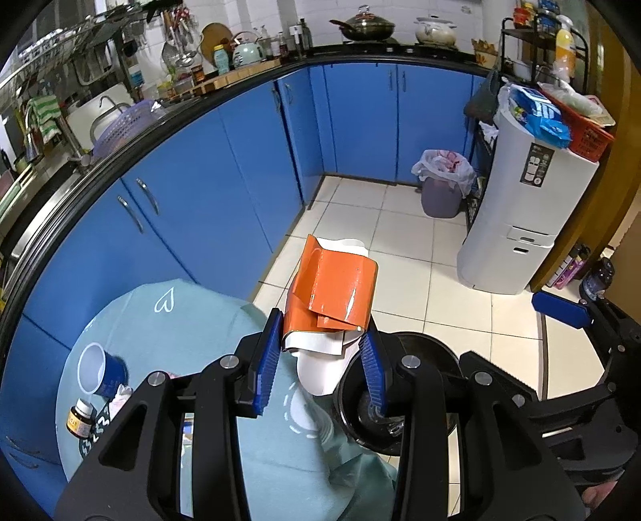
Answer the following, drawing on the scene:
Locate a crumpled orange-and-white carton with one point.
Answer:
(336, 289)

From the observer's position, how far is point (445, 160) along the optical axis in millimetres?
1032

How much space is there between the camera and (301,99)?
3.327 feet

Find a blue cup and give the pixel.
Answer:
(102, 370)

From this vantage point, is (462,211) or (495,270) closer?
(495,270)

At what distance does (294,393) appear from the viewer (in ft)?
0.783

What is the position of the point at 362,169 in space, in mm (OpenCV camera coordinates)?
(260, -536, 1418)

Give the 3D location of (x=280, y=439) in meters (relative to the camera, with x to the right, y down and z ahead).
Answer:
(-0.040, 0.189, 0.205)

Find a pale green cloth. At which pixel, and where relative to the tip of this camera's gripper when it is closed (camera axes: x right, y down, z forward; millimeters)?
(192, 316), offset (-183, 50, 187)

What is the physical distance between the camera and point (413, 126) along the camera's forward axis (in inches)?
42.41

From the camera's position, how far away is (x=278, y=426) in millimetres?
215

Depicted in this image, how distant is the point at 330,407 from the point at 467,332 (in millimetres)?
708

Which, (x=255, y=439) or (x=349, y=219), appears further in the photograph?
(x=349, y=219)

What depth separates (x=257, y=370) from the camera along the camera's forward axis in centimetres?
7.4

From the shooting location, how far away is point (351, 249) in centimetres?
11.2

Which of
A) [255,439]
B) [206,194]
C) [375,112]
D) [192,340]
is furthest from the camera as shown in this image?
[375,112]

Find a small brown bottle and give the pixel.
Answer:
(81, 419)

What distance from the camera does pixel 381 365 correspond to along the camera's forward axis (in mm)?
77

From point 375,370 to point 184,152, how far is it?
26.60 inches

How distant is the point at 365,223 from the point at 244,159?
0.697m

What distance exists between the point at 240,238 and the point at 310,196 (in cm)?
61.0
